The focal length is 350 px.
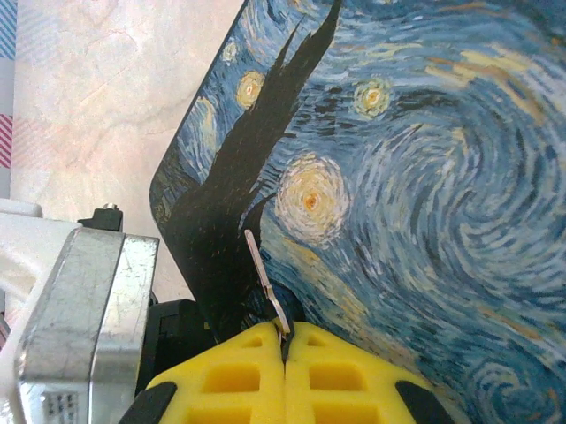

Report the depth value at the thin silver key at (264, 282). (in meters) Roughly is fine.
0.10

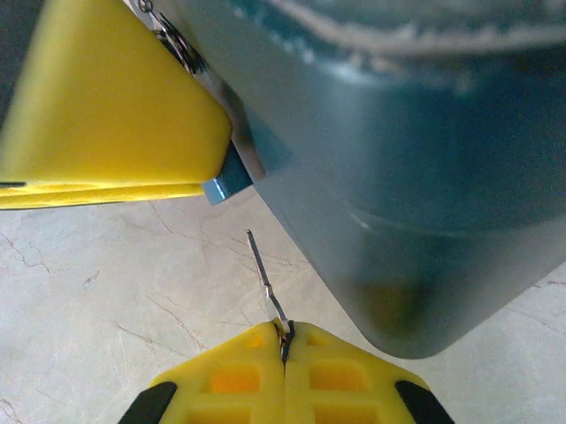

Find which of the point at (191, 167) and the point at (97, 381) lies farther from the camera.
point at (97, 381)

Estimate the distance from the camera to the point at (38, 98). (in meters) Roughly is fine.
0.05

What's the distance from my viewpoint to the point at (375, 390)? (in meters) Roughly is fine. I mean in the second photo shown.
0.06

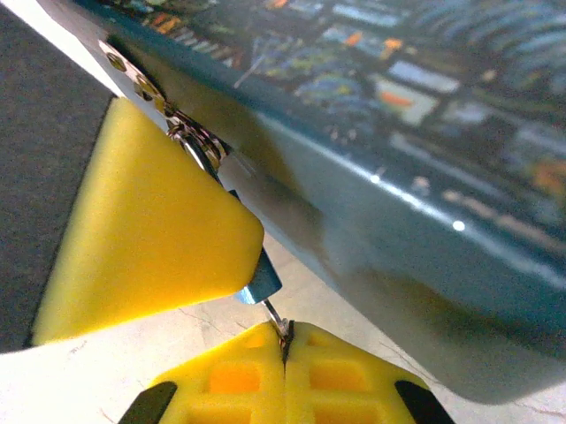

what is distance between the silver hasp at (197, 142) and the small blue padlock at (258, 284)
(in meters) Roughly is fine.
0.04

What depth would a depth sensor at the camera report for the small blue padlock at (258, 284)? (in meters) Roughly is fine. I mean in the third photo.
0.08

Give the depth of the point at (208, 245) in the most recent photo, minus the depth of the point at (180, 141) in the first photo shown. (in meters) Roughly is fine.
-0.07

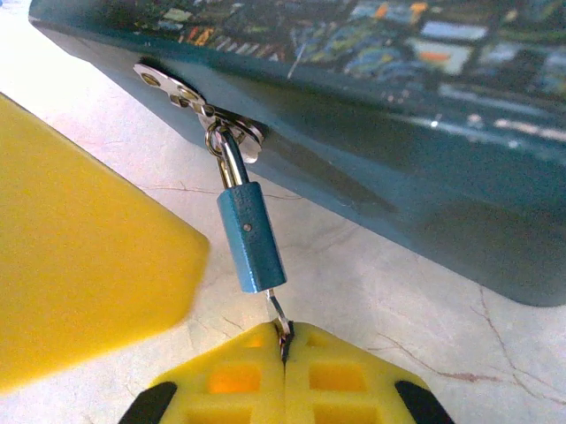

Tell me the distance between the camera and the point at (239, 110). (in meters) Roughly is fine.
0.08

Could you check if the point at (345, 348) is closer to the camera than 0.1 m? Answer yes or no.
yes

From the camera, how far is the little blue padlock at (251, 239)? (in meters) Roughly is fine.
0.08

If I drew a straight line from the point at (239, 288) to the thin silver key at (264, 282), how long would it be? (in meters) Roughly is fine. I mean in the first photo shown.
0.02

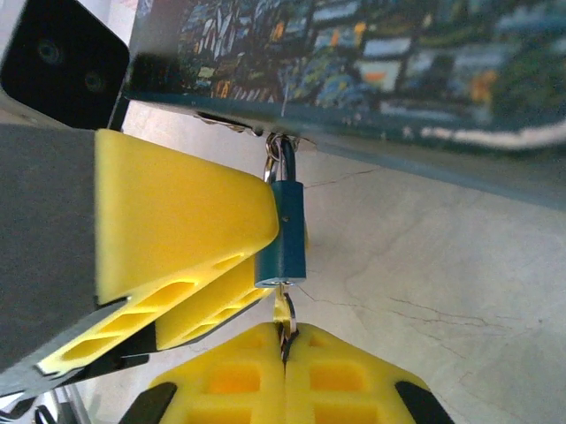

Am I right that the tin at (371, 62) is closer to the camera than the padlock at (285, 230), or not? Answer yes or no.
yes

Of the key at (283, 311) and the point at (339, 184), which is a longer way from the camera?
point at (339, 184)

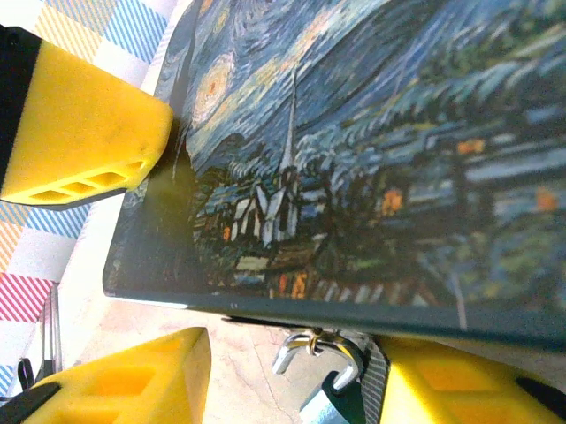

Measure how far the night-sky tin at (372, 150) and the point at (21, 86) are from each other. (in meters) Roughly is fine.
0.12

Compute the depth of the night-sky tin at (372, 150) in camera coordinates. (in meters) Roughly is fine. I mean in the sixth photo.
0.05

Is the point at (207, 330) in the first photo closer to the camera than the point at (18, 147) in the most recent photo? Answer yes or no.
no

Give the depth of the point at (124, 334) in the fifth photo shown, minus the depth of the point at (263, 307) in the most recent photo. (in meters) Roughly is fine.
0.03

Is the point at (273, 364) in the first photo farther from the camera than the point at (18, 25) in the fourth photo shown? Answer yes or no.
no

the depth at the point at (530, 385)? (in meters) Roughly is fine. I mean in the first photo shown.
0.06

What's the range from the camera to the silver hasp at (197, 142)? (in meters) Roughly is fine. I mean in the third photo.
0.08

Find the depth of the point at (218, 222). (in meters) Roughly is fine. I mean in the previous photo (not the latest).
0.07

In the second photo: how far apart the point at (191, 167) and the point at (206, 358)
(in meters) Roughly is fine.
0.04

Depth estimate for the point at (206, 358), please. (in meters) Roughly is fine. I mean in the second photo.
0.07

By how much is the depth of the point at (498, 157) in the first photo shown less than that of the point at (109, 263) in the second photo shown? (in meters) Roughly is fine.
0.12

